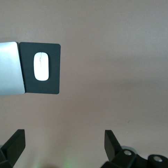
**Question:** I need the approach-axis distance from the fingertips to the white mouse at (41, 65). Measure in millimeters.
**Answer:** 388 millimeters

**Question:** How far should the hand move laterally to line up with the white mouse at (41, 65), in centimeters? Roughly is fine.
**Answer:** left by 12 centimeters

